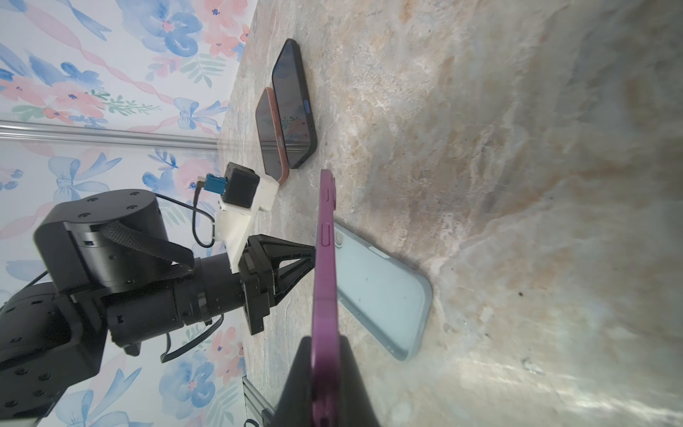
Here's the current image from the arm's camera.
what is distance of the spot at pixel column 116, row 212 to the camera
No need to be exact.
17 centimetres
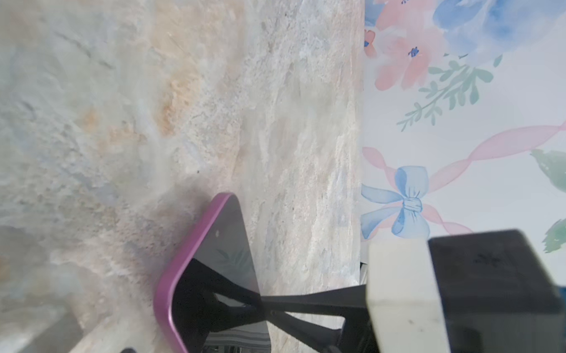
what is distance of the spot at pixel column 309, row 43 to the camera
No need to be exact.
26 centimetres
